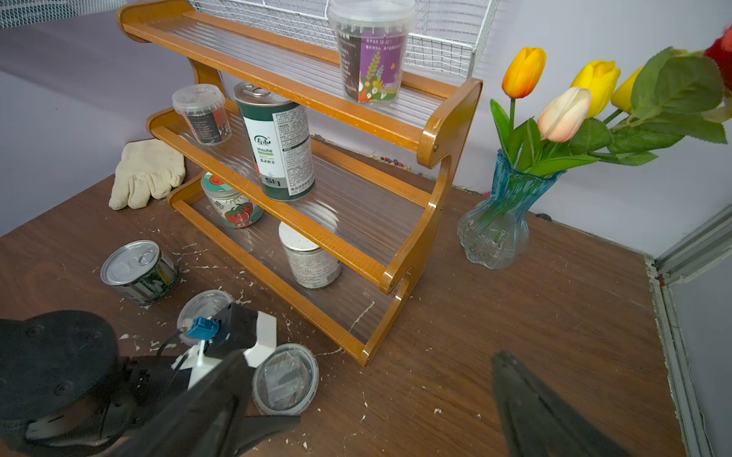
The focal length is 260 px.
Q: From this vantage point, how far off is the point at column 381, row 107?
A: 0.226 m
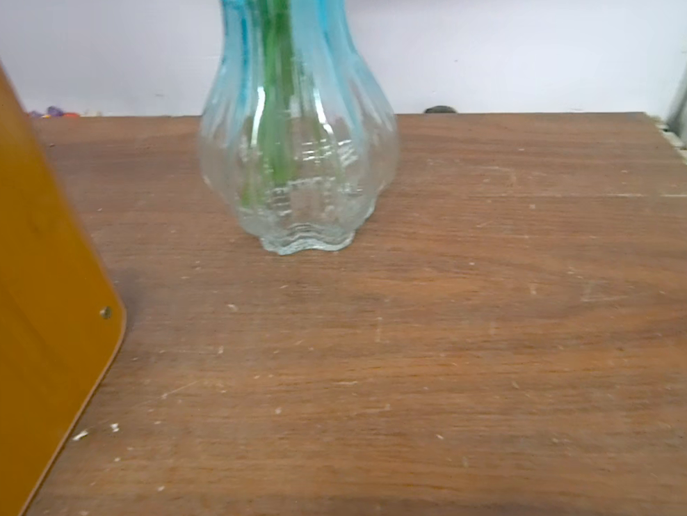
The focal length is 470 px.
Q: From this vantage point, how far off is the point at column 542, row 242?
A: 0.285 m
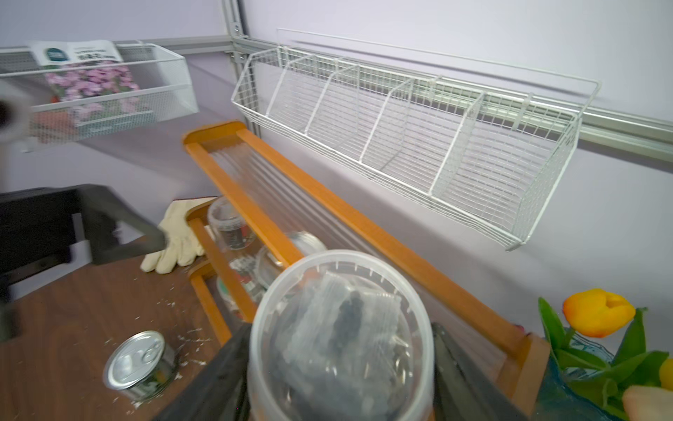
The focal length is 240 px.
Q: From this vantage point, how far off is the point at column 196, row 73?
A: 0.623 m
